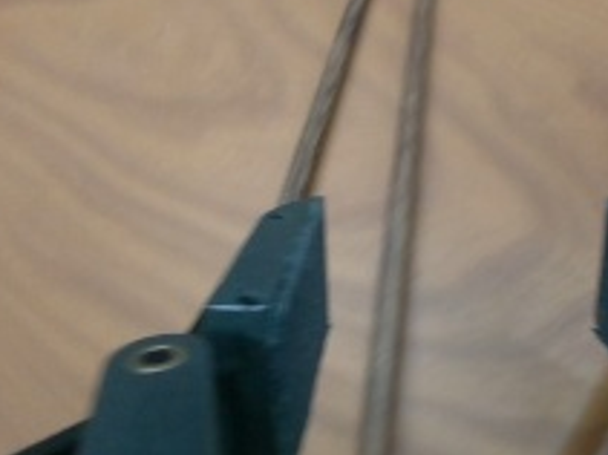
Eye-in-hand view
> What's the depth of the point at x=180, y=113 in this frame in inches? Roughly is fine.
Somewhere near 8 inches.
> Which is nearer to us in this shot, the point at x=304, y=24 or the point at x=214, y=395?
The point at x=214, y=395 is nearer the lens.
> how far is the point at x=214, y=395 from the point at x=304, y=59 in real life
Report lengths in inches. Roughly is fine.
Just about 6 inches.
> camera to the point at x=182, y=142 distance pls
Report lengths in inches. Roughly is fine.
I'd say 8 inches.
> Please compute the straight-line distance between the point at x=255, y=433 and the point at x=534, y=27. Report lengths in inches. Roughly is fine.
Just about 6 inches.
> What's the depth of the point at x=255, y=433 in this frame in inches? Roughly is fine.
It's 3 inches away.
> What depth would a depth sensor at the camera report for the point at x=304, y=59 in inches? Roughly is fine.
The camera is 8 inches from the point at x=304, y=59.
